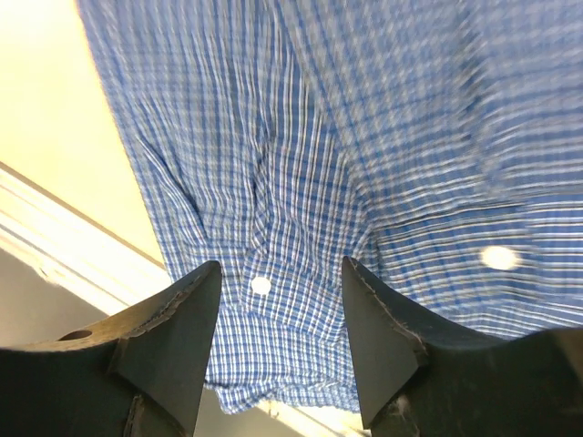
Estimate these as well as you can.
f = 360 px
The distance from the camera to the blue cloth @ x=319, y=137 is 19.1 cm.
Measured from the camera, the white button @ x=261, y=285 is 25.7 cm away.
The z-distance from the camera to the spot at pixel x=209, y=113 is 20.4 cm.
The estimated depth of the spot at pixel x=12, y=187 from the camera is 28.6 cm.
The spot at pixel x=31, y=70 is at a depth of 22.6 cm.
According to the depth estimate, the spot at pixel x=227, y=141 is 21.0 cm from the camera.
